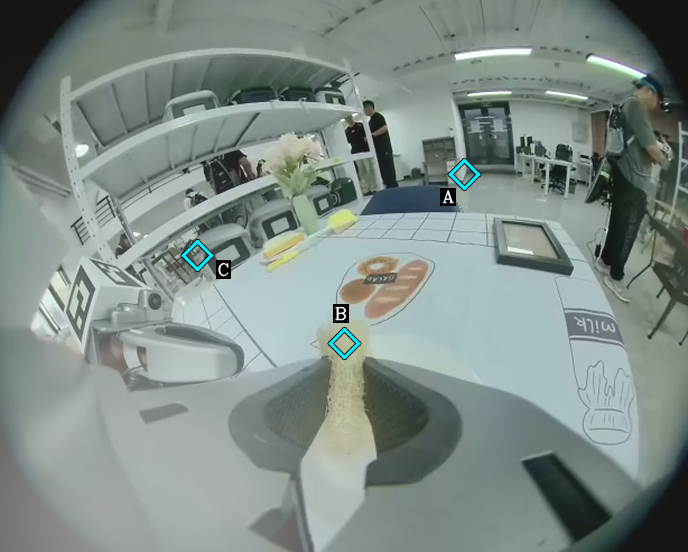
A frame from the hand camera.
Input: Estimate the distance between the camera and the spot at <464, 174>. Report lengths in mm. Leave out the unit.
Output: 3575
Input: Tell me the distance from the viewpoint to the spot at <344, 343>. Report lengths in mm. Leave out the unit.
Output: 104
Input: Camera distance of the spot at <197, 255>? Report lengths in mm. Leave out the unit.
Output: 735
